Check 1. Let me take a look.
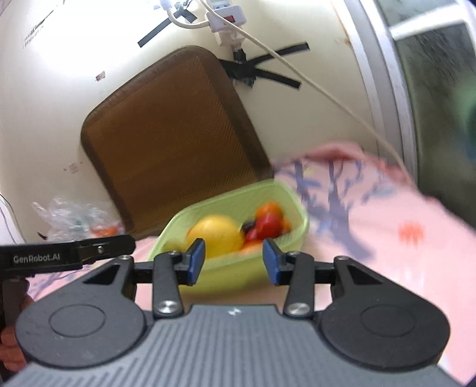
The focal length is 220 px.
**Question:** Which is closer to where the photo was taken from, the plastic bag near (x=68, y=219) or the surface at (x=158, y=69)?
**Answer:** The surface at (x=158, y=69), by the look of it.

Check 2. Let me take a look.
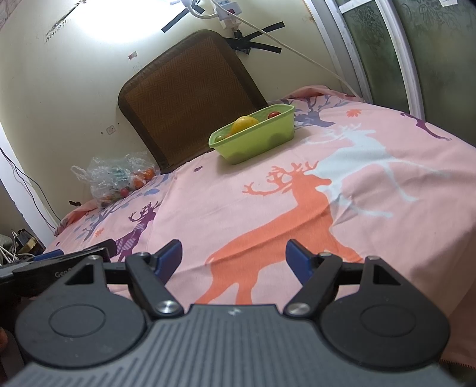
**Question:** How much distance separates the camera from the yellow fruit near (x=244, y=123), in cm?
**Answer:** Close to 40.1 centimeters.

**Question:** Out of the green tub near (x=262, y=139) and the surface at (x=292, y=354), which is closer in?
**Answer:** The closer one is the surface at (x=292, y=354).

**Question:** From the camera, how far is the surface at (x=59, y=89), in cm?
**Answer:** Somewhere near 58.4 centimeters.

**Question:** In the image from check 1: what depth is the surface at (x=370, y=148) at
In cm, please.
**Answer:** The camera is 44.0 centimeters from the surface at (x=370, y=148).

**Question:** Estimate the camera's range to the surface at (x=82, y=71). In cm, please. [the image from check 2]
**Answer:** Maybe 56.6 centimeters.

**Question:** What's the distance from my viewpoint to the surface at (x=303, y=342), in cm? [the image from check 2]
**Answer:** The depth is 4.2 centimeters.

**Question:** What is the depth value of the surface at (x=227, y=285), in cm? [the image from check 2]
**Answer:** Maybe 19.2 centimeters.

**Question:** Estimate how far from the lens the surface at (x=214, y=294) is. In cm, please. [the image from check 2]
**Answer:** The depth is 18.9 centimeters.

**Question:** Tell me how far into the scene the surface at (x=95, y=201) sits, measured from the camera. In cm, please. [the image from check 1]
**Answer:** Approximately 53.5 centimeters.

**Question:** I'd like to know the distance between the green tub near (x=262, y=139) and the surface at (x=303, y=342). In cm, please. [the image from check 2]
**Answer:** About 36.8 centimeters apart.

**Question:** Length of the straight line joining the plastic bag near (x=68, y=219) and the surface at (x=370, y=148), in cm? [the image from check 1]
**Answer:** 80.8 centimeters or so.

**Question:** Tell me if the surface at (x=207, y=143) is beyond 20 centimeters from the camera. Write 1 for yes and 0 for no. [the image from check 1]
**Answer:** 1

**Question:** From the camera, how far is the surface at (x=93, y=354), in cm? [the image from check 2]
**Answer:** Somewhere near 3.2 centimeters.

